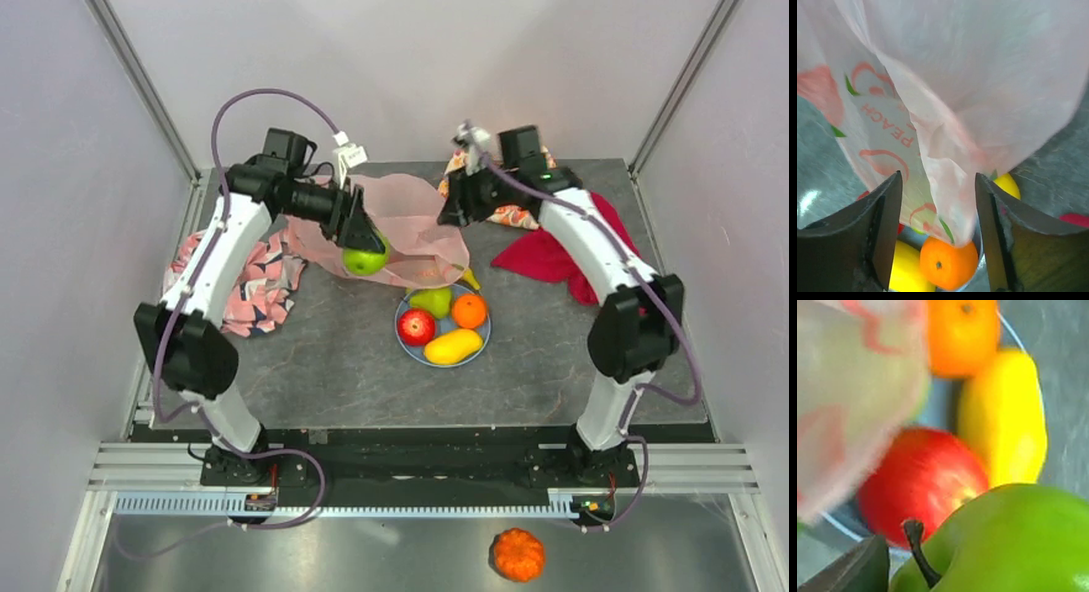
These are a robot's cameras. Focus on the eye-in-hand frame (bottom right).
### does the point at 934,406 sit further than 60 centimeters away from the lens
No

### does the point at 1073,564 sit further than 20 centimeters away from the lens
No

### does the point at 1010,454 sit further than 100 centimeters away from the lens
No

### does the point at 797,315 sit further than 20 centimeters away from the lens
Yes

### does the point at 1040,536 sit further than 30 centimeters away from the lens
No

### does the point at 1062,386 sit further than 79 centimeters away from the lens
No

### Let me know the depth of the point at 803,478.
About 29.9 centimeters

